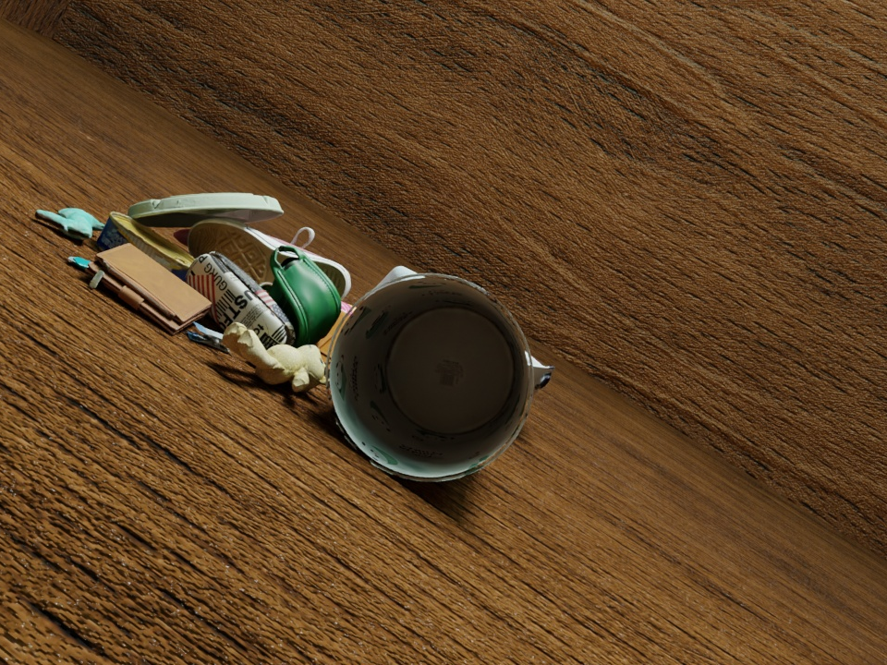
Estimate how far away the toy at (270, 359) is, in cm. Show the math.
Edge pixels: (222, 342), (324, 372)
True size: about 12.5 cm
Size in the image = sqrt((324 - 222)^2 + (372 - 342)^2) = 106 px
Focal length: about 850 px
Depth = focal length * true size / size in the image = 850 * 12.5 / 106 = 100.2 cm
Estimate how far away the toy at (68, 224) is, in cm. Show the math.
Edge pixels: (38, 209), (87, 239)
True size: about 7.5 cm
Size in the image = sqrt((87 - 38)^2 + (239 - 209)^2) = 57 px
Depth = focal length * true size / size in the image = 850 * 7.5 / 57 = 111.8 cm
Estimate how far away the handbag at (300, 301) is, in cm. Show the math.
Edge pixels: (280, 245), (324, 337)
True size: about 13.3 cm
Size in the image = sqrt((324 - 280)^2 + (337 - 245)^2) = 102 px
Depth = focal length * true size / size in the image = 850 * 13.3 / 102 = 110.8 cm
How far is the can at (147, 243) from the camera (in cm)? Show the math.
Edge pixels: (102, 229), (192, 261)
True size: about 12.8 cm
Size in the image = sqrt((192 - 102)^2 + (261 - 229)^2) = 96 px
Depth = focal length * true size / size in the image = 850 * 12.8 / 96 = 113.3 cm
